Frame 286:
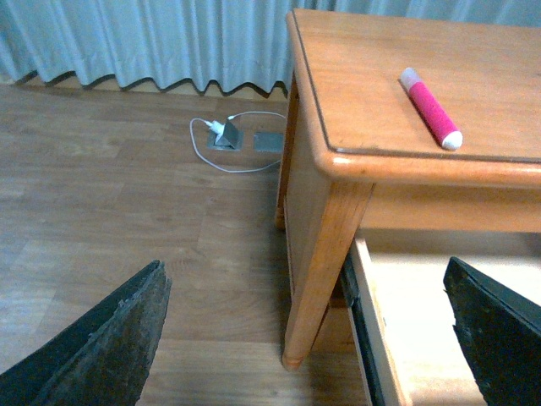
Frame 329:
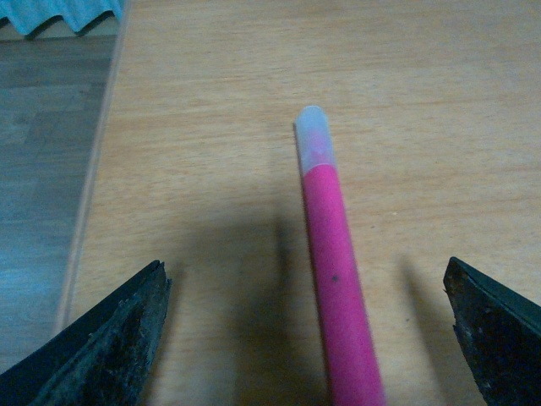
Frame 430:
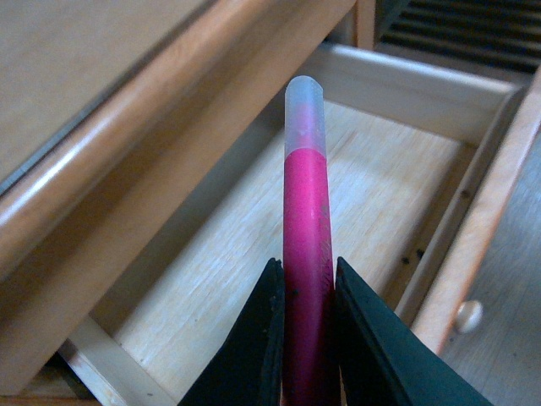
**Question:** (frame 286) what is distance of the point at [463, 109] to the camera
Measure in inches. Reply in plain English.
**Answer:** Approximately 13.0 inches.

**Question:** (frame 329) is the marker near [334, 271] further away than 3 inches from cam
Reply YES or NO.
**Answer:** YES

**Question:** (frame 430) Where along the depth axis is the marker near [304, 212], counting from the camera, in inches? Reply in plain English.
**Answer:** Around 4.1 inches.

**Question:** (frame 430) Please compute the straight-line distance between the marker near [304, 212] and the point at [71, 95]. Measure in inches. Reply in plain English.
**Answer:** They're about 5.1 inches apart.

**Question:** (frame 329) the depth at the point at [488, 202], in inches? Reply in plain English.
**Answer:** That's 5.9 inches.

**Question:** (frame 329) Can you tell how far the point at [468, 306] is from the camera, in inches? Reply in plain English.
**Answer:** Close to 3.5 inches.

